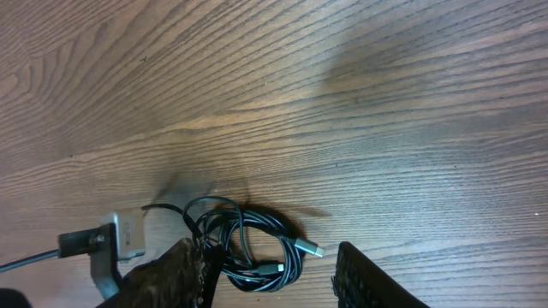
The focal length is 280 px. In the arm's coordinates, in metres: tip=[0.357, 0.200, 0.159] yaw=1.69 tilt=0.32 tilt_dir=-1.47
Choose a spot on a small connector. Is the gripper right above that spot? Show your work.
Small connector: pixel (303, 244)
Where the gripper would land: (334, 118)
Error right in the picture ≈ -0.017 m
Error up in the picture ≈ -0.137 m
Picture right, in the arm's axes = (cos(yaw), sin(yaw)) = (cos(1.69), sin(1.69)) = (-0.119, 0.993)
Picture up, in the arm's axes = (-sin(yaw), cos(yaw)) = (-0.993, -0.119)
Move = error right * picture right + error up * picture up = -0.017 * (-0.119, 0.993) + (-0.137) * (-0.993, -0.119) = (0.138, -0.001) m
New position = tip + move = (0.357, 0.200) + (0.138, -0.001) = (0.495, 0.199) m
Length of the move = sqrt(0.138^2 + (-0.001)^2) = 0.138 m
Lined up (within 0.02 m)? 0.138 >= 0.02, so no
